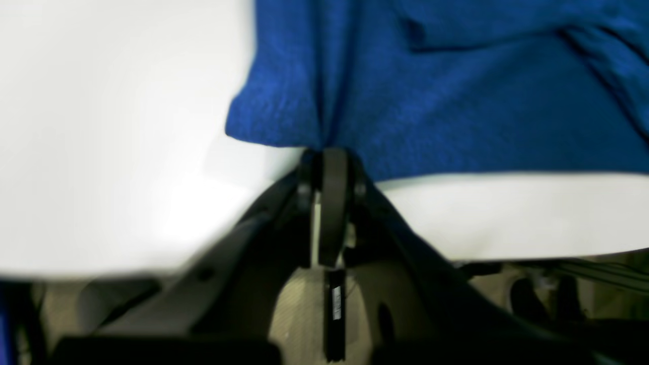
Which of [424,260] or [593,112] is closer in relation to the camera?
[424,260]

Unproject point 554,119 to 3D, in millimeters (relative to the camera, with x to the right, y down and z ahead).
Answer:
(152, -44, 185)

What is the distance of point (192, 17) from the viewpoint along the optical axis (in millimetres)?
138

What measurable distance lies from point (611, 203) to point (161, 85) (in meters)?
0.336

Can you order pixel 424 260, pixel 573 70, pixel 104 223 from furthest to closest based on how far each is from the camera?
pixel 573 70 → pixel 104 223 → pixel 424 260

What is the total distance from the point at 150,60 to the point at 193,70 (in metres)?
0.020

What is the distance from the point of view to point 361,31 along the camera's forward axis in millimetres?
137

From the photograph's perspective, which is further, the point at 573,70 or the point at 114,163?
the point at 573,70

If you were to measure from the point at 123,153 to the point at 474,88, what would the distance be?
0.192 m

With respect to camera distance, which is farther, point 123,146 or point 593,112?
point 593,112

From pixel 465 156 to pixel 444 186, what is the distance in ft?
0.074

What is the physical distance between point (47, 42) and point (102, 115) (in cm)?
3.9

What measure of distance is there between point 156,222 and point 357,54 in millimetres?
130

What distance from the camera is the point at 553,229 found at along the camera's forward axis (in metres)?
0.208

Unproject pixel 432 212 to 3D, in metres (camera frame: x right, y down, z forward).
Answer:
(0.066, 0.018, 0.179)

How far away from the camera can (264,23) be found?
0.137 m

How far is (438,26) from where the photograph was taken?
15.3cm

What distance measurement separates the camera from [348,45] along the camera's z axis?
0.446 feet

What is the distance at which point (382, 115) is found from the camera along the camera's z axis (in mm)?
142

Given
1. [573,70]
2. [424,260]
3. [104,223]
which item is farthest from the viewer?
[573,70]

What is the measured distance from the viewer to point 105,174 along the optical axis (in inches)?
5.06

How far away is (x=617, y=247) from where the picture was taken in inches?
9.10

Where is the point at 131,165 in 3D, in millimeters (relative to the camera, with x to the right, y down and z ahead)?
(-96, -10, 132)
